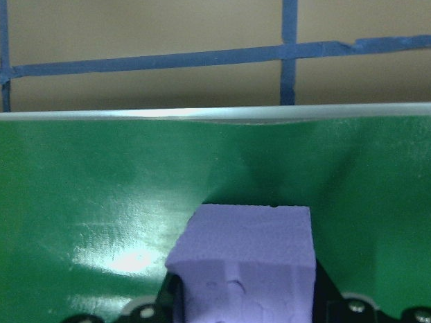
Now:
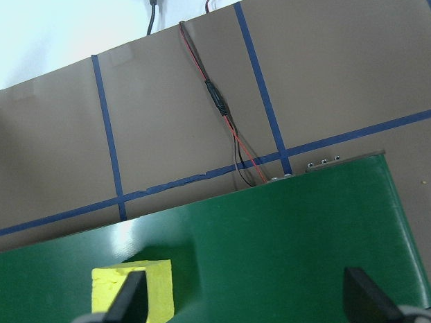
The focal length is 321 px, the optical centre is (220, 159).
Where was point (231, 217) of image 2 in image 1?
out of view
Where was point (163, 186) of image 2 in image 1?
[396, 43]
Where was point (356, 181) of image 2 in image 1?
out of view
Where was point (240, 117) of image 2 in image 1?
out of view
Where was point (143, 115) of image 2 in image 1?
out of view
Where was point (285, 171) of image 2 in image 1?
out of view
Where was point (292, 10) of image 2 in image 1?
out of view
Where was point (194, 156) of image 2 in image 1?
out of view
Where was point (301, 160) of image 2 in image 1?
out of view
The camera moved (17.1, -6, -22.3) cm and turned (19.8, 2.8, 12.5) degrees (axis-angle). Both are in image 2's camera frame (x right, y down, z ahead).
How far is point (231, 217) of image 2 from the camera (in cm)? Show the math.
Match in image 1: out of view, so can't triangulate
Depth by eye ~ 34.6 cm
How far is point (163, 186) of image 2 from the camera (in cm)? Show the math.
Match in image 1: (396, 43)
Lens distortion: small
Without the rotation = (396, 43) rotated by (-19.8, -2.8, -12.5) degrees = (349, 129)
Disparity in x = 349 - 163 = 186 px
Pixels from centre = 349 - 220 = 129 px
Depth = (focal length * move right - pixels from centre * move ahead) / disparity = (321 * 17.1 - 129 * (-22.3)) / 186 = (5489.1 - (-2876.7)) / 186 = 8365.8 / 186 = 45.0 cm
